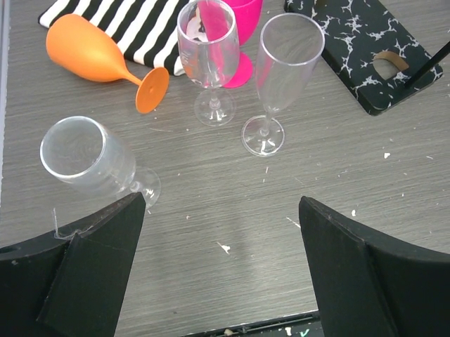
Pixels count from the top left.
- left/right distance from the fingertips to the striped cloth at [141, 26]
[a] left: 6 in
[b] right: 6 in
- a
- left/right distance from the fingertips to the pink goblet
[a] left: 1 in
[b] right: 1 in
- b
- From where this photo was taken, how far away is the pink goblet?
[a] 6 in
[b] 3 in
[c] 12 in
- c
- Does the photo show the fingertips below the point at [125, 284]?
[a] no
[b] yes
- a
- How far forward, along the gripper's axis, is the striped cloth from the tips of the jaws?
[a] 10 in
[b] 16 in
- b
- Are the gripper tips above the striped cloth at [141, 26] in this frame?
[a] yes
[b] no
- b
